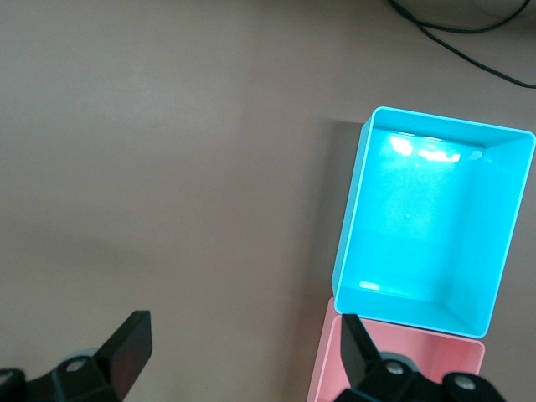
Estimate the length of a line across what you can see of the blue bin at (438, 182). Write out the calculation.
Physical span: about 32.5 cm
Opposite edges: (411, 325), (451, 118)
Span in pixels = sqrt((451 - 411)^2 + (325 - 118)^2) = 211 px
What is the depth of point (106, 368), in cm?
11.2
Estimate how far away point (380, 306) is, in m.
0.55
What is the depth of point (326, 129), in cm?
57.2
